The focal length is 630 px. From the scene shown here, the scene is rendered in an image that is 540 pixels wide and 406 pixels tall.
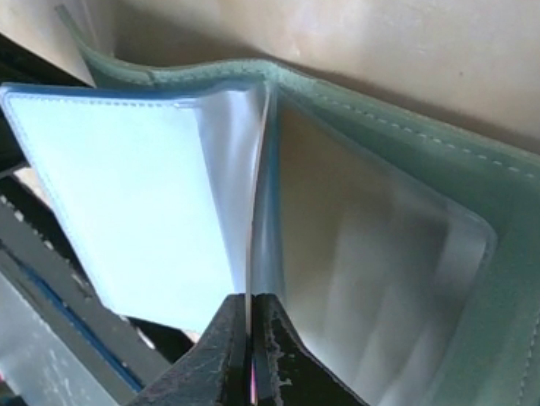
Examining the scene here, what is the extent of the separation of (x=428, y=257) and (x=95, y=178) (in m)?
0.090

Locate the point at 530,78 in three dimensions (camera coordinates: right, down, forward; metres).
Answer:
(0.041, -0.020, 0.100)

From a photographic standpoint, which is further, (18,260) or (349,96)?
(18,260)

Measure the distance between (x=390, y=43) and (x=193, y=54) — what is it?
0.064 meters

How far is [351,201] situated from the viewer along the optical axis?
0.146 m

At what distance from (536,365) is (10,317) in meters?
0.528

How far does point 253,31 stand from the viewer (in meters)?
0.144

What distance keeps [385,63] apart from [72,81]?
0.113m

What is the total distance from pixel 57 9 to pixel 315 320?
0.131 m

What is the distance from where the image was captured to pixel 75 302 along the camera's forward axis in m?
0.386

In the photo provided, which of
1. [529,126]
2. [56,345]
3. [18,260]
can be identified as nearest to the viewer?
[529,126]

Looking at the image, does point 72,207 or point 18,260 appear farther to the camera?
point 18,260

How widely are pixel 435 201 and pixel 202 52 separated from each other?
7.2cm

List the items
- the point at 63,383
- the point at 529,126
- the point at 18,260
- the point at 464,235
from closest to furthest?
the point at 529,126 < the point at 464,235 < the point at 18,260 < the point at 63,383

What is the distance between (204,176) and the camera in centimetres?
15.9

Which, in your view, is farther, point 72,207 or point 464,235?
point 72,207

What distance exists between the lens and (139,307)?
211 millimetres

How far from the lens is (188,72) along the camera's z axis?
0.158 meters

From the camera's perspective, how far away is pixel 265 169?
156 mm

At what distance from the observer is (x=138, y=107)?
0.493 feet

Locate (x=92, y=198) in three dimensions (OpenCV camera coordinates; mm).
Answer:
(-50, -1, 177)

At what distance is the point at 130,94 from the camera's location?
0.497 ft

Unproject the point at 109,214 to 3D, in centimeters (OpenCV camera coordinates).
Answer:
(-4.6, 0.3, 18.0)
